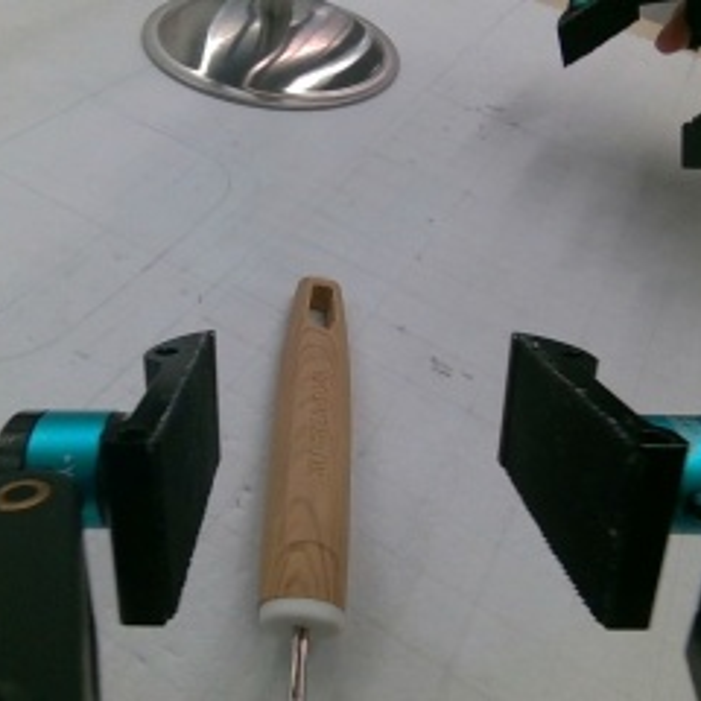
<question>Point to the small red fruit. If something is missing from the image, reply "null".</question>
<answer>null</answer>
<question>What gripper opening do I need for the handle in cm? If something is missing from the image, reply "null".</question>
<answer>About 2.1 cm</answer>
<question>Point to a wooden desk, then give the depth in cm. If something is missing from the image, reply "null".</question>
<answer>null</answer>
